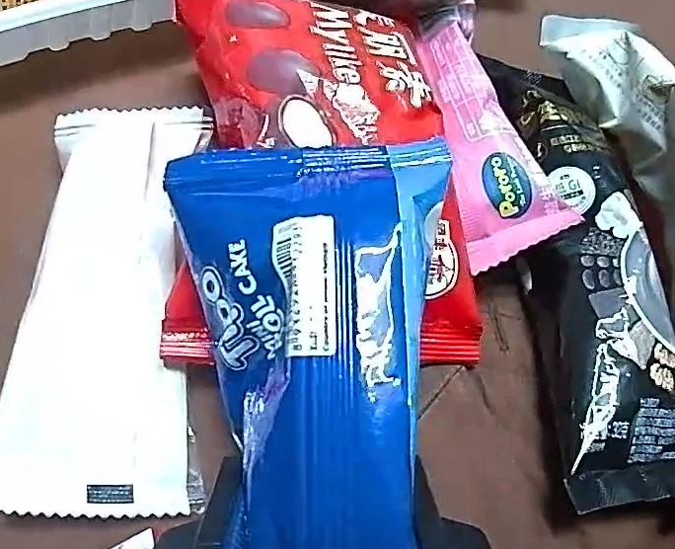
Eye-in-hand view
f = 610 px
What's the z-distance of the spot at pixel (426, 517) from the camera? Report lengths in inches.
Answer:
3.6 in.
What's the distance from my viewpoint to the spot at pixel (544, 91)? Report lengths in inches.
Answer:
8.2 in.
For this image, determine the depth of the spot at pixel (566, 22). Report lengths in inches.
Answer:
8.0 in.
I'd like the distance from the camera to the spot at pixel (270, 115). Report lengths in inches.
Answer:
5.9 in.
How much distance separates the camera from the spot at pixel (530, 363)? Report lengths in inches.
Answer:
7.2 in.
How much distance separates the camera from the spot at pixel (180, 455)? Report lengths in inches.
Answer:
5.7 in.
